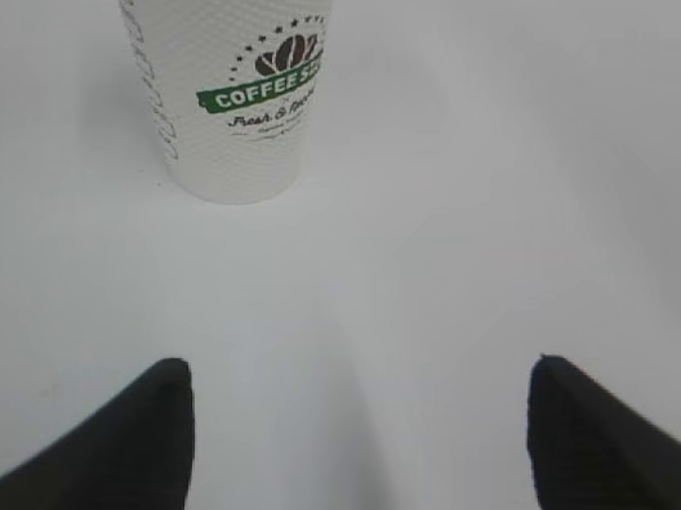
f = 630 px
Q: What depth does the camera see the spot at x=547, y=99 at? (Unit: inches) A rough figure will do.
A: Its depth is about 13 inches.
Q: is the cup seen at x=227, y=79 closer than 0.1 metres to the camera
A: no
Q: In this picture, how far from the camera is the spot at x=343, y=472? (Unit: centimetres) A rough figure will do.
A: The camera is 20 centimetres from the spot at x=343, y=472.
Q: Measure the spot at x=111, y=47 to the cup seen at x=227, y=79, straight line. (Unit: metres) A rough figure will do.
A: Just about 0.15 metres.
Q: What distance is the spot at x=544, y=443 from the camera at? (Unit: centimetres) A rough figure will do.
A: 11 centimetres from the camera.
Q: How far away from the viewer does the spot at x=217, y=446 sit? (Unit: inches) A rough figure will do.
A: 8 inches from the camera.
